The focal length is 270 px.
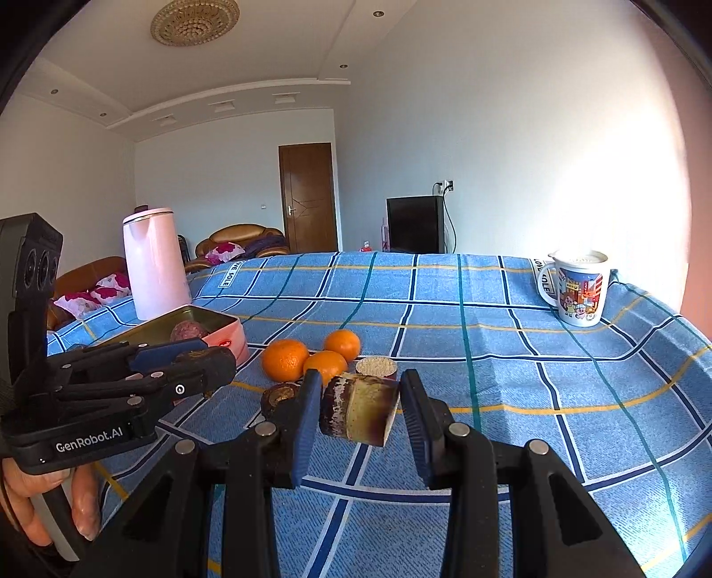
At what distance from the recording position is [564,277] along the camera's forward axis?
297 mm

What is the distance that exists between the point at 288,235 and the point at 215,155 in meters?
1.875

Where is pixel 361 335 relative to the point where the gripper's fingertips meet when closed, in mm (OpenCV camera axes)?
(1, -2, 204)

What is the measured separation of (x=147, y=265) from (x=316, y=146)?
440.1cm

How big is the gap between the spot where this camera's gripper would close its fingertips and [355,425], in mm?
25

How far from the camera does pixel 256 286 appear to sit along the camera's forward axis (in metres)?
0.510

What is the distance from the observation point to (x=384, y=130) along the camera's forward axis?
91.00 inches

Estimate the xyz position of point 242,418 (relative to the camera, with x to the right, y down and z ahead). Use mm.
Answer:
(-97, 93, 199)

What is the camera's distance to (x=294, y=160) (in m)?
3.935

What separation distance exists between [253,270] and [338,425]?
0.498 m

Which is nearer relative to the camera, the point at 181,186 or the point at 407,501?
the point at 407,501

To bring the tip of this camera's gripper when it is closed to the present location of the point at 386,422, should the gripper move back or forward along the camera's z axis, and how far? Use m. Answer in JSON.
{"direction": "back", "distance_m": 0.022}

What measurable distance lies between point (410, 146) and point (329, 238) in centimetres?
276.5

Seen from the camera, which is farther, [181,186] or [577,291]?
[181,186]

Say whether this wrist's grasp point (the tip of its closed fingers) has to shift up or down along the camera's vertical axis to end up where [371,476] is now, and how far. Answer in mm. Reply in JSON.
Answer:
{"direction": "down", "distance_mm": 69}

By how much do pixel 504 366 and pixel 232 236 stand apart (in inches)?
157.27

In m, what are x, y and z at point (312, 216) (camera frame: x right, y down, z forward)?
(-0.781, -1.492, 4.338)

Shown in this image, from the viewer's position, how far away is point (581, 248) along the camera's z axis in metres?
0.829

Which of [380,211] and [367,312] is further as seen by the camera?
[380,211]

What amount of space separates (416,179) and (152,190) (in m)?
4.091

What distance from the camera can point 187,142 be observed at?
3.172m

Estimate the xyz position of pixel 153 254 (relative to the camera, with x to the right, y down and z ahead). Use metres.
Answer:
(-0.397, -0.100, 0.411)

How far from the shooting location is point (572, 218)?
2.760ft

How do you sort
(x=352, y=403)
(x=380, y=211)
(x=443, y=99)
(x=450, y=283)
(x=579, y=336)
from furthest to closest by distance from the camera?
(x=380, y=211), (x=443, y=99), (x=450, y=283), (x=579, y=336), (x=352, y=403)

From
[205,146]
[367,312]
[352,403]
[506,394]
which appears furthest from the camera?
[205,146]

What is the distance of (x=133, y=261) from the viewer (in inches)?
15.60

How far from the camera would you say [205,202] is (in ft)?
11.806
